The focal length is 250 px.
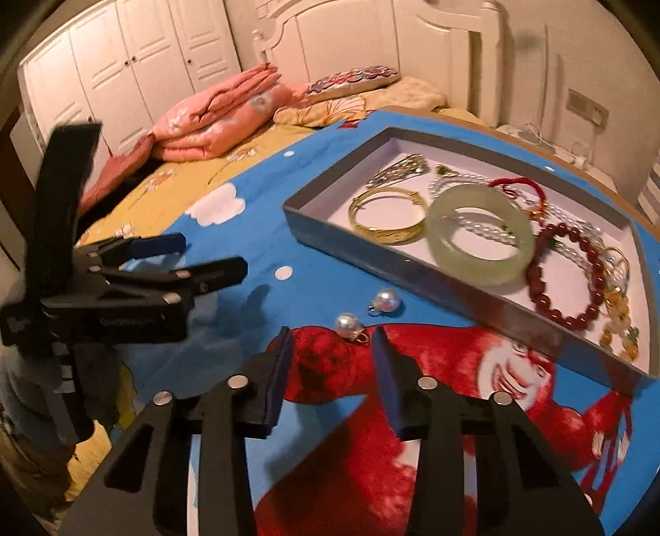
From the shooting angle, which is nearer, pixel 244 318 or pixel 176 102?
pixel 244 318

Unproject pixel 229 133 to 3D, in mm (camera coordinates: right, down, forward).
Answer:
(-384, -520, 796)

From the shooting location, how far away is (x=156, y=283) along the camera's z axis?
10.2cm

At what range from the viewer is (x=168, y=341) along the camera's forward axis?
0.312 feet

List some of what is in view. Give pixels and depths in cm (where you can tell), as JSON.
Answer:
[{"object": "jade bangle", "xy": [481, 235]}, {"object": "grey tray", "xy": [371, 264], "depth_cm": 15.1}, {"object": "red bead bracelet", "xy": [567, 274]}, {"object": "gold bangle", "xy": [388, 215]}, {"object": "blue cartoon-print cloth", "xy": [294, 254], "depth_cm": 18.3}]

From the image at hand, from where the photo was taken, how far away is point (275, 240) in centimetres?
19.5

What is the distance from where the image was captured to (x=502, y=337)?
4.58 inches

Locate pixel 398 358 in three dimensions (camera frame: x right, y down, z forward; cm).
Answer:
(2.6, 3.3, 9.1)

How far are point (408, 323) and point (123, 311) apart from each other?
144mm

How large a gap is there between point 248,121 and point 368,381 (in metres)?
1.035

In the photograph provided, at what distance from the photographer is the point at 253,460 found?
0.099m

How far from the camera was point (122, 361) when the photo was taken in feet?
0.476

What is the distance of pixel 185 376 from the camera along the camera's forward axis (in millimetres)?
133

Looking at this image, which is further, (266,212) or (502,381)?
(266,212)

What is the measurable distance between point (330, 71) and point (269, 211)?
133.3cm

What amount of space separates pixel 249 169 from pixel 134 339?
0.245 metres

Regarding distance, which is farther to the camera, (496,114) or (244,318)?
(496,114)

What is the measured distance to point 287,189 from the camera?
0.787ft
